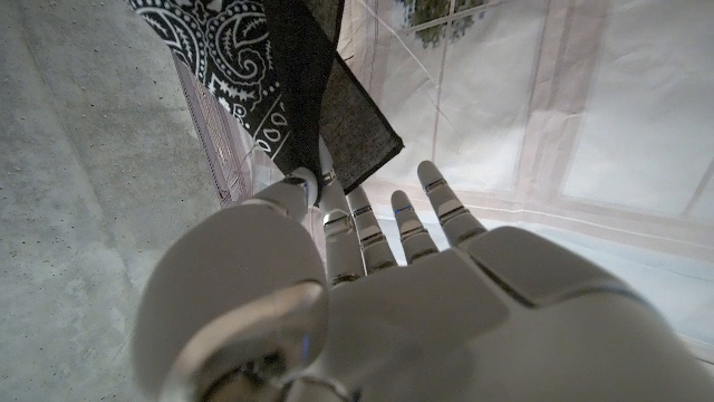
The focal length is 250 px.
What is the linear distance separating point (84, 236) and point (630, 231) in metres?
0.943

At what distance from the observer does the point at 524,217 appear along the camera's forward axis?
0.262m

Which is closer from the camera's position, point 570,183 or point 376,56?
point 570,183

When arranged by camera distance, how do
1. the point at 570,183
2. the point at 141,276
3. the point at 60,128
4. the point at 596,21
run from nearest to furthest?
the point at 596,21, the point at 570,183, the point at 60,128, the point at 141,276

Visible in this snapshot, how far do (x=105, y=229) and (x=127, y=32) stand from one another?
0.433 meters

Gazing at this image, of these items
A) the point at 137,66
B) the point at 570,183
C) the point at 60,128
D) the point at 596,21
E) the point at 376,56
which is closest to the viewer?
the point at 596,21

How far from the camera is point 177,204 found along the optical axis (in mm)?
747

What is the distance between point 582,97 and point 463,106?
0.089 m

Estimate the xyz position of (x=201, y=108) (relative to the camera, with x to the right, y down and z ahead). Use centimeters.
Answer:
(-36.4, -21.9, 60.0)

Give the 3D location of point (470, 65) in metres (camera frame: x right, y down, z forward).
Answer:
(0.115, -0.126, 0.240)

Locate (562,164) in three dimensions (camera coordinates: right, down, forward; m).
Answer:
(0.188, -0.035, 0.221)

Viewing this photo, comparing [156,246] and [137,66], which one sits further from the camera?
[156,246]

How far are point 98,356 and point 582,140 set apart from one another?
1037mm

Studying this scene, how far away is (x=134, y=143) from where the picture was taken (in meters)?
0.630

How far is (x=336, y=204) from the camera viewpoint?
126mm

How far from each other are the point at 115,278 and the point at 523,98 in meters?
0.914

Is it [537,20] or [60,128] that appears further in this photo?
[60,128]

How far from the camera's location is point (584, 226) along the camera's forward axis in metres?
0.237

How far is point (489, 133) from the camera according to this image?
9.48 inches

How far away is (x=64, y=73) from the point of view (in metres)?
0.509

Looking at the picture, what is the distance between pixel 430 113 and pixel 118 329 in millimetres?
913

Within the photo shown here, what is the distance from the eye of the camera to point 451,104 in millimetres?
256

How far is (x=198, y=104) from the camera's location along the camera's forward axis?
598 mm
